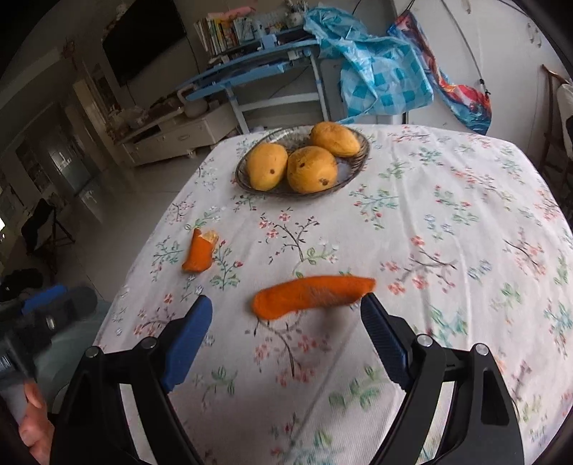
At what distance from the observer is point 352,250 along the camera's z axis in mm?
161

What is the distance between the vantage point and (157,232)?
0.784 ft

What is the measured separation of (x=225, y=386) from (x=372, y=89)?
3.114 feet

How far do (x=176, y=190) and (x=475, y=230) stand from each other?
1.489 metres

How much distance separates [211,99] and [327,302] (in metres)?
1.635

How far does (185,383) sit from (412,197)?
0.240m

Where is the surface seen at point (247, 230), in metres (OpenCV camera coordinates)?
(-0.036, -0.009, 0.202)

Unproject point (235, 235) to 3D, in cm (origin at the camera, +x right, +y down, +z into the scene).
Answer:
(-4.8, -0.4, 20.2)

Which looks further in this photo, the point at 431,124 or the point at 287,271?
the point at 431,124

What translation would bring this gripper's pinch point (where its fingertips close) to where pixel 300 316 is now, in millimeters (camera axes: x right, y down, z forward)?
(8, 14, 9)

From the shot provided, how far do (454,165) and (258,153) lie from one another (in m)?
0.225

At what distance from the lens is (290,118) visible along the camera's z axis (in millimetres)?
1318

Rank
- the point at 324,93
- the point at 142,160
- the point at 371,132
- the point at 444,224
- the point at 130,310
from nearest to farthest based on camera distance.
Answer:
the point at 444,224 → the point at 130,310 → the point at 371,132 → the point at 324,93 → the point at 142,160

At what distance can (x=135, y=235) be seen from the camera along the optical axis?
112.9 cm

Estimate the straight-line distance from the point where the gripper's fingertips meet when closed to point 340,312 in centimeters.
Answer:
3.5

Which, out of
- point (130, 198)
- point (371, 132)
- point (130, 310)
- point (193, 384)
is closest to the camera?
point (193, 384)

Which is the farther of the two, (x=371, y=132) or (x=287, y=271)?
(x=371, y=132)

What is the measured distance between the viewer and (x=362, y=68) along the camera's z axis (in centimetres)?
64.7

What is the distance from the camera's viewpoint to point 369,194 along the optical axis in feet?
0.632

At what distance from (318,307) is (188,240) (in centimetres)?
15.1

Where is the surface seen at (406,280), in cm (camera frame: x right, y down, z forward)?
(8.1, 2.8, 13.2)

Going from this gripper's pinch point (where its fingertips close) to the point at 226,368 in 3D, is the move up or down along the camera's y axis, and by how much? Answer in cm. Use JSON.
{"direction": "down", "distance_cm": 4.9}

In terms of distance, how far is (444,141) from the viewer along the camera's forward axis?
21.4 cm

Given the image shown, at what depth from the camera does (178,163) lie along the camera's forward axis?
5.280 ft

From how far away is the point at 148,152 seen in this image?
168.2 cm

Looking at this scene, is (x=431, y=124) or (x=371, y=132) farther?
(x=431, y=124)

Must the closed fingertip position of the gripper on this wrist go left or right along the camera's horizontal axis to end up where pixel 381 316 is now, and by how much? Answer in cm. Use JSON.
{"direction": "right", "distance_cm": 4.1}
